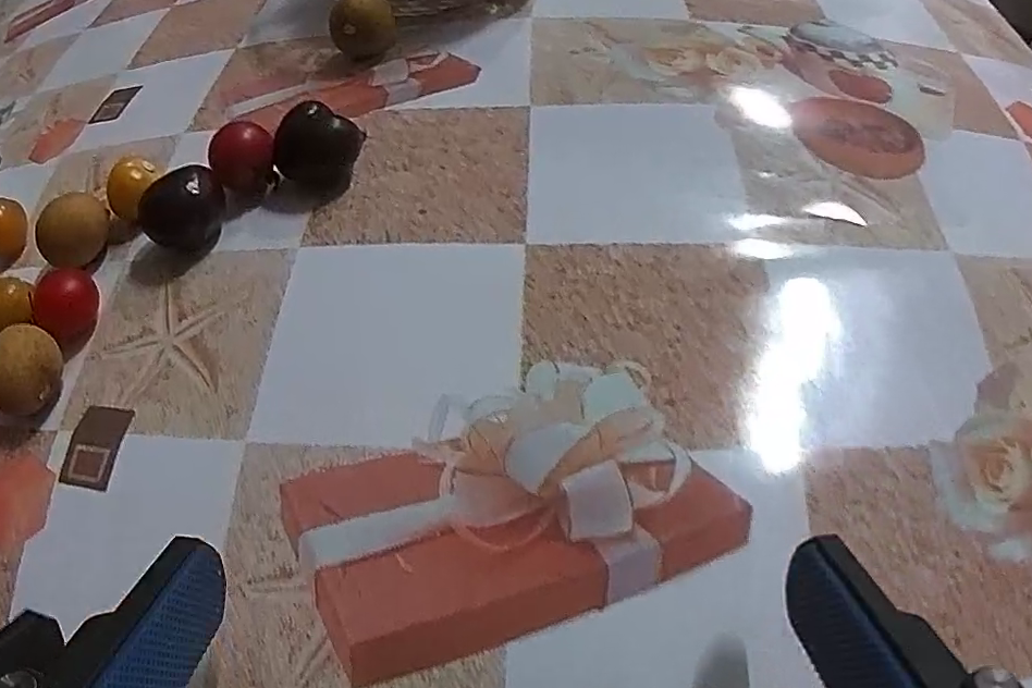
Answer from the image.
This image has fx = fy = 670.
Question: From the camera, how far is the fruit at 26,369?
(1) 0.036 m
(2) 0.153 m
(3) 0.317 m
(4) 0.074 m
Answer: (2) 0.153 m

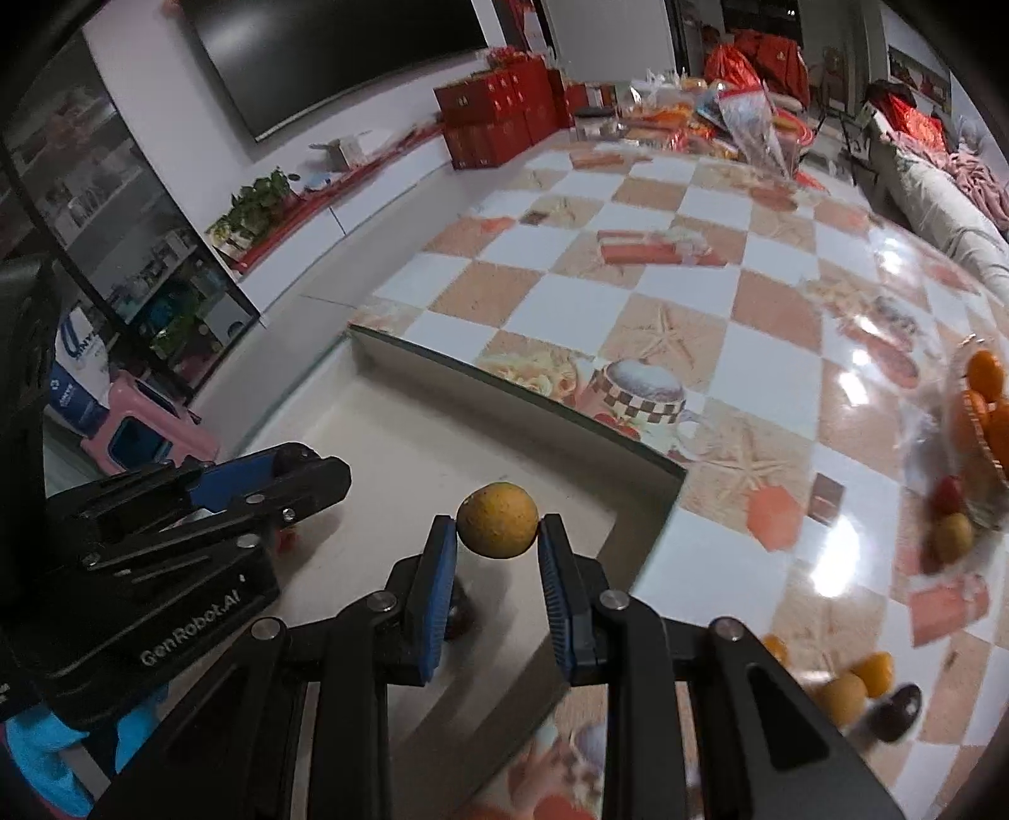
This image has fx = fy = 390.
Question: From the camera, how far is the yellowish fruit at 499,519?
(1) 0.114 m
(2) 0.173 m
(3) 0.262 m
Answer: (1) 0.114 m

